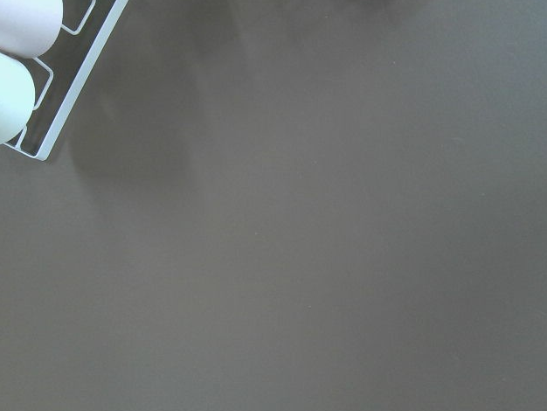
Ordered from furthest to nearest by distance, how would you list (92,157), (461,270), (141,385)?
(92,157) → (141,385) → (461,270)

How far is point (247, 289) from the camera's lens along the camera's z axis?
0.37 m

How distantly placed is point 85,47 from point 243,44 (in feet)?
0.53

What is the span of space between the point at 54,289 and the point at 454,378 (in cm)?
37.7

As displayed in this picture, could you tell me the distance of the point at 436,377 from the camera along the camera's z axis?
0.34 metres

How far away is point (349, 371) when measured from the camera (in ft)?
1.16

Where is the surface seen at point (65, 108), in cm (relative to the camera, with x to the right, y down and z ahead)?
(-20.9, -9.7, 40.9)

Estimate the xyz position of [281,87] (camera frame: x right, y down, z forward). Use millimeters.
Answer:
(8, -113, 389)

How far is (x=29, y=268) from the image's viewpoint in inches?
15.80

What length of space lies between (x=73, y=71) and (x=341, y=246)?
0.32 meters

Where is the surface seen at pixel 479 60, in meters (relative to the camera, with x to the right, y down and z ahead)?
(0.187, -0.131, 0.368)

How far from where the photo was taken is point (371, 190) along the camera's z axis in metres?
0.37

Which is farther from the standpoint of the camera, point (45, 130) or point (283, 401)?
point (45, 130)

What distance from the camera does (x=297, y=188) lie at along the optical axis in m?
0.38

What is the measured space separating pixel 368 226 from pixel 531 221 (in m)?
0.14

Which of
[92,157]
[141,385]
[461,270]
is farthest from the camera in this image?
[92,157]

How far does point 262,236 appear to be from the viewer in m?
0.38

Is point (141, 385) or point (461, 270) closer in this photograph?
point (461, 270)

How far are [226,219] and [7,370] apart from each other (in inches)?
10.25

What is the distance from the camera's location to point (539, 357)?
1.101ft

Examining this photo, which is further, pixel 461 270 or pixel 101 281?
pixel 101 281

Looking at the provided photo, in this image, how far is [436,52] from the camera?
1.227 feet

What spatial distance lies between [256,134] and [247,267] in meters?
0.12
